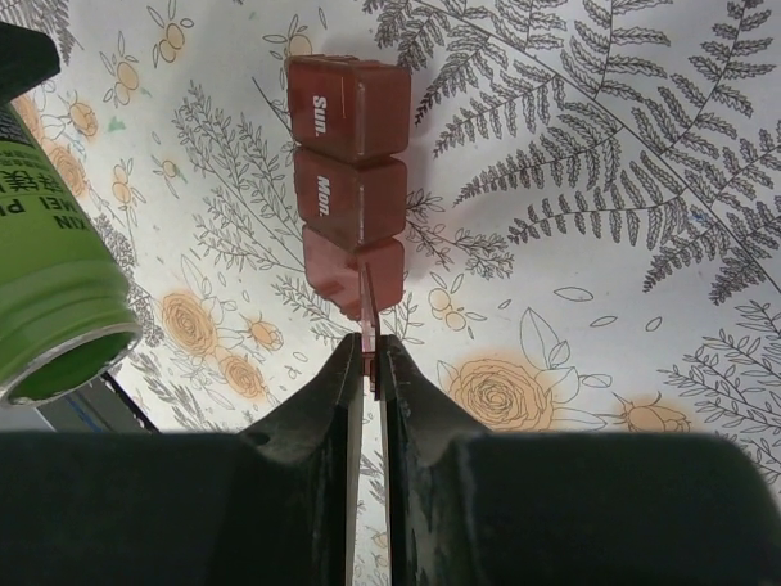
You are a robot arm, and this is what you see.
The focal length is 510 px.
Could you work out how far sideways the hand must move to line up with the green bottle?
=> 3.3 inches to the left
